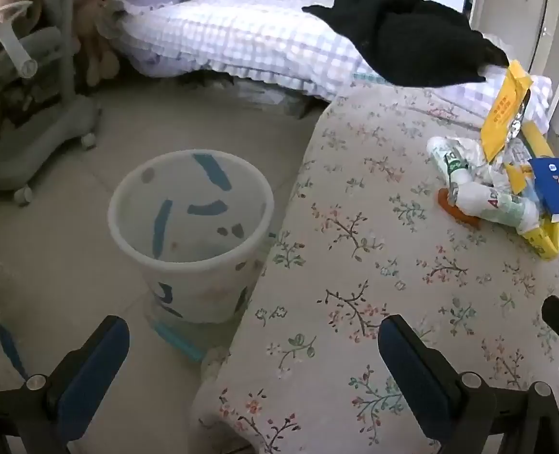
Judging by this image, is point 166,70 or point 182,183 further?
point 166,70

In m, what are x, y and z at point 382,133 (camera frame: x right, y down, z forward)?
(0.154, -0.138, 0.403)

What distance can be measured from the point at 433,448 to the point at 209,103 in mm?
1205

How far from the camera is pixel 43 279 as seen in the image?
20.51 inches

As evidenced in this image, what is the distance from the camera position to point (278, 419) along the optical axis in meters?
0.160

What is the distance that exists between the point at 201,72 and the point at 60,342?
3.876 feet

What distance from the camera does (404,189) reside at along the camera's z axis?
319 mm

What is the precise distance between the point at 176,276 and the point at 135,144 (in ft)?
2.612

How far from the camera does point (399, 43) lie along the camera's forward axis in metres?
0.475

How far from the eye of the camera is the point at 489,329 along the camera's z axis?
20.4 centimetres

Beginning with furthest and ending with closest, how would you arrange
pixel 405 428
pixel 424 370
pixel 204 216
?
1. pixel 204 216
2. pixel 405 428
3. pixel 424 370

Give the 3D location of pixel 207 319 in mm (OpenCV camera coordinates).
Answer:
(-93, 121, 367)

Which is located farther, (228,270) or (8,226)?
(8,226)

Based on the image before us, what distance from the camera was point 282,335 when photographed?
201mm

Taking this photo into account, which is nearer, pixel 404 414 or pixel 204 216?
pixel 404 414

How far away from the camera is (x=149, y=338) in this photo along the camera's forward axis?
0.480 meters

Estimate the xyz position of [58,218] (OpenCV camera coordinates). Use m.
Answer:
(-0.601, -0.027, 0.644)

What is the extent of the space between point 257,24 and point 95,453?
3.348 feet

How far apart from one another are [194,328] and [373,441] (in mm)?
291

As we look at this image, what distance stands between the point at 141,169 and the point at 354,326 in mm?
291

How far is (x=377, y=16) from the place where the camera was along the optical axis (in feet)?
1.677

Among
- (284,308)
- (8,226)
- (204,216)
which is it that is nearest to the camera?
(284,308)

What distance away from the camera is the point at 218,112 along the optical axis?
1.034m
